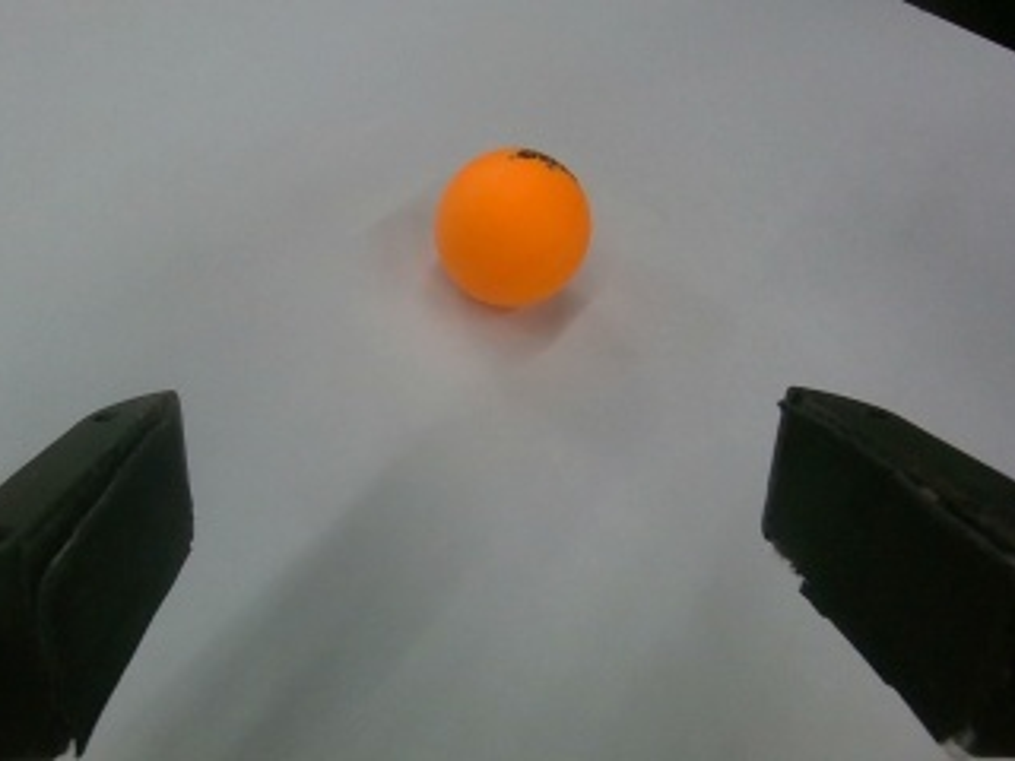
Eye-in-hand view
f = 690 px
To pick up the ball seen at (515, 226), how wide is it across, in millimetres? -> The width across the ball seen at (515, 226) works out to 38 millimeters.
Range to the ball seen at (515, 226), in millimetres? -> The ball seen at (515, 226) lies at roughly 163 millimeters from the camera.
